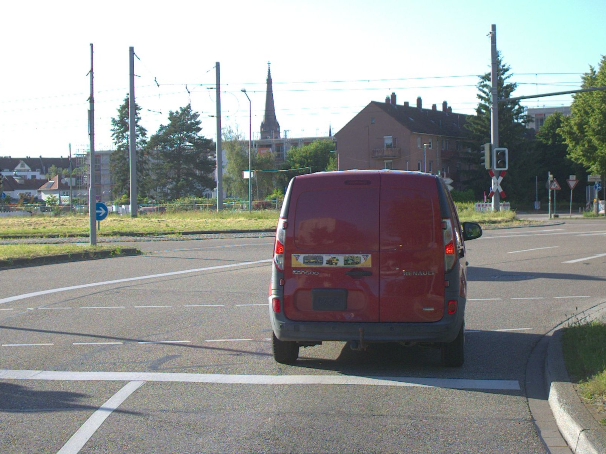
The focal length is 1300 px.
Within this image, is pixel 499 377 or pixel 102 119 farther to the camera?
pixel 102 119

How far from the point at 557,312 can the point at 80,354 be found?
286 inches

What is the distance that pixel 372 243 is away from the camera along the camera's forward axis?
10852mm

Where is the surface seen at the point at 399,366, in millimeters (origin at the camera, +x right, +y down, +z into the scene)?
(870, 1254, 11732)

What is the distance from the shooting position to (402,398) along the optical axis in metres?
9.91

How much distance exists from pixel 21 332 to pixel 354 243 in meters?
4.99

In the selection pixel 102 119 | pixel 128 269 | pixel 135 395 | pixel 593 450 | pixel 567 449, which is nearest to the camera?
pixel 593 450

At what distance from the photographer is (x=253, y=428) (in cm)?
852

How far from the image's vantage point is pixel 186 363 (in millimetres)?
11784

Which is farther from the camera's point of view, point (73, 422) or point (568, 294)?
point (568, 294)

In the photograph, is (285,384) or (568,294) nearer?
(285,384)

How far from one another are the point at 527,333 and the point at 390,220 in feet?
14.3

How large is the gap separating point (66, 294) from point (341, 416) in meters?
10.7

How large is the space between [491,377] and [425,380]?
71 cm

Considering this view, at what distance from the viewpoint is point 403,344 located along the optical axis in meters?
10.8

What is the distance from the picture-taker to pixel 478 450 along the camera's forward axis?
800 centimetres

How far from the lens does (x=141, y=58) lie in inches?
2509

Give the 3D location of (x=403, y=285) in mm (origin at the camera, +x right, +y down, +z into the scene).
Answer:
(832, 481, 10791)

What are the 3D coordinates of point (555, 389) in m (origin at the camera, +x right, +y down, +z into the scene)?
(2.03, 1.30, 10.43)

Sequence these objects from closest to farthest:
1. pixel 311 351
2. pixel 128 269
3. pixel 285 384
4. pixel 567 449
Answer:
pixel 567 449, pixel 285 384, pixel 311 351, pixel 128 269

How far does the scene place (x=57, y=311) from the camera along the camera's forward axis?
16625 millimetres

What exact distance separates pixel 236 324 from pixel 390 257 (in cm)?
477

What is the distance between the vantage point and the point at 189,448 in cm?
793
